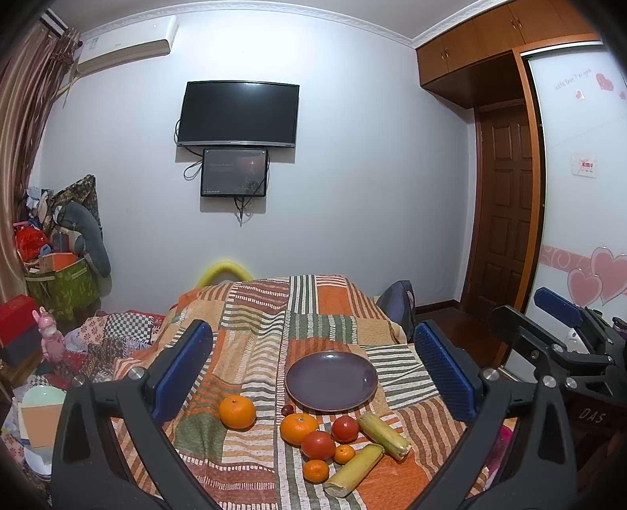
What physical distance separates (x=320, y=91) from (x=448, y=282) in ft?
6.636

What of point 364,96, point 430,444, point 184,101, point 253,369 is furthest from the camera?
point 364,96

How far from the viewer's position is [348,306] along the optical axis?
82.1 centimetres

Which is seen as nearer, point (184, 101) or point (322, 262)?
point (184, 101)

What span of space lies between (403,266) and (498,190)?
113.9 centimetres

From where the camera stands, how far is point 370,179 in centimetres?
164.3

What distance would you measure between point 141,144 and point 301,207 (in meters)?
1.169

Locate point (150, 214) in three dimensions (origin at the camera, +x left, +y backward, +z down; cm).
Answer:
(103.2, -127.3, -24.9)

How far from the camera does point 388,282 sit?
188.6 cm

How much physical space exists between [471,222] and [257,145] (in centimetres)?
198.3

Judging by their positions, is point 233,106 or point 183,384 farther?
point 233,106

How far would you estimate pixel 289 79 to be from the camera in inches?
51.93

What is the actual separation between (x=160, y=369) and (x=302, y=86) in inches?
68.40

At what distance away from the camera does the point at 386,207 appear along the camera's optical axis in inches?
68.16

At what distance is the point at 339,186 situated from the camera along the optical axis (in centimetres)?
159.2

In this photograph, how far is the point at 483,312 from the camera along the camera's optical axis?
182.8 centimetres

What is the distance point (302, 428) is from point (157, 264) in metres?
1.461

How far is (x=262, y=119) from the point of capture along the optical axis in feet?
4.207

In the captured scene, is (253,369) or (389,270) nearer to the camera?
(253,369)

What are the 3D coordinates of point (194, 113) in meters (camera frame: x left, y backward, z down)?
(0.716, -1.149, -0.842)

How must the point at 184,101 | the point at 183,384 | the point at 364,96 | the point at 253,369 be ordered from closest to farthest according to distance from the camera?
1. the point at 183,384
2. the point at 253,369
3. the point at 184,101
4. the point at 364,96

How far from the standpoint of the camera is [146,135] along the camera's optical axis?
3.745 ft

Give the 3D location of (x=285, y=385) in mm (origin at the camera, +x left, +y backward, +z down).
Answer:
(57, -447, 267)
